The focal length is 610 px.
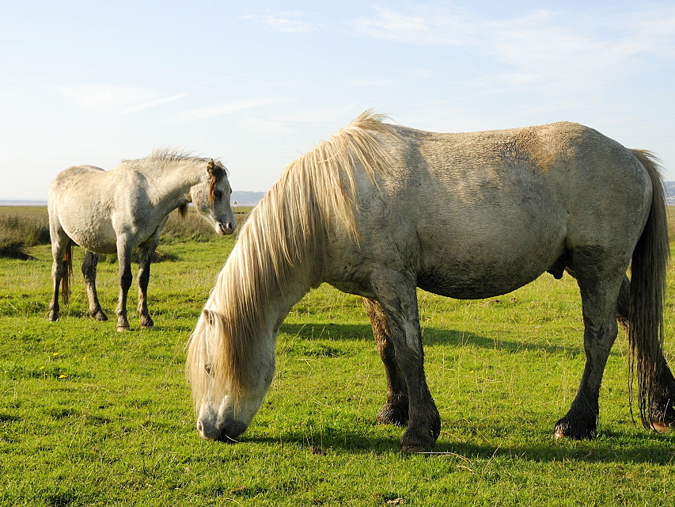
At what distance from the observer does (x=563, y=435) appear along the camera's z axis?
4841 millimetres

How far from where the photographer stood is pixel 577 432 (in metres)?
4.82

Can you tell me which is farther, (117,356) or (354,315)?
(354,315)

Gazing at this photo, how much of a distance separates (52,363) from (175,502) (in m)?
4.11

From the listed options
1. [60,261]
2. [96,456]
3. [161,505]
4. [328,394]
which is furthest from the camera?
[60,261]

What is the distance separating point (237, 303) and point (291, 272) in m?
0.46

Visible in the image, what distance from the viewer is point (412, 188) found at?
454 cm

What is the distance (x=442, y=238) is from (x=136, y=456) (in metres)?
2.71

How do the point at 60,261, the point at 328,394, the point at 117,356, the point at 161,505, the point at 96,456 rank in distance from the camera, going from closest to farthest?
the point at 161,505 → the point at 96,456 → the point at 328,394 → the point at 117,356 → the point at 60,261

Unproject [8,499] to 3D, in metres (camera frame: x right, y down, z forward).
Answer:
(-1.98, 1.47, 3.66)

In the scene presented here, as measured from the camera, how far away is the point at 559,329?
30.1ft

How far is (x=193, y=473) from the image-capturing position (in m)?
4.08

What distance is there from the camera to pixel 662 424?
508cm

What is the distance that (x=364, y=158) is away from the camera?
4.60 meters

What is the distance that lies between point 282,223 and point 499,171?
1.69m

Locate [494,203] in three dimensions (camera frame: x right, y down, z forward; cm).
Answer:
(116, -37, 458)

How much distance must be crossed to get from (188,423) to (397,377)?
5.88ft

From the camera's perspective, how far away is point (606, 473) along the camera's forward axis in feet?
13.8

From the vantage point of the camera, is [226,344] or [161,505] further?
[226,344]

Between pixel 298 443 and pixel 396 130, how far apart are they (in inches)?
101

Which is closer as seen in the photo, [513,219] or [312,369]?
[513,219]

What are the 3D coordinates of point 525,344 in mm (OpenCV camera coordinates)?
(2510, 1218, 8248)

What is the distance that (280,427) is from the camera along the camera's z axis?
16.6 feet
